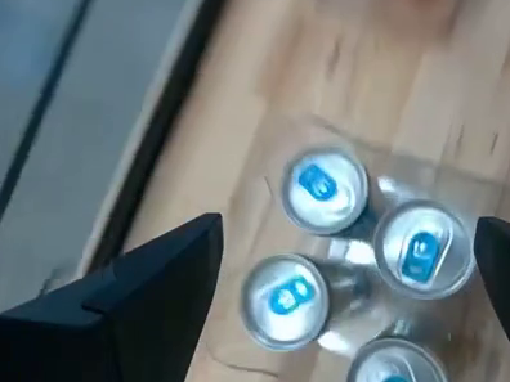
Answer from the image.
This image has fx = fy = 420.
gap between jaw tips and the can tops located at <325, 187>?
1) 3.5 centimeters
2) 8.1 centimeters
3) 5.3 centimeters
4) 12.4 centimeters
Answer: 4)
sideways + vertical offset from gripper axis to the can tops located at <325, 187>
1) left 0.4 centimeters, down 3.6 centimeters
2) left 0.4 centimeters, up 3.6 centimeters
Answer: 1)
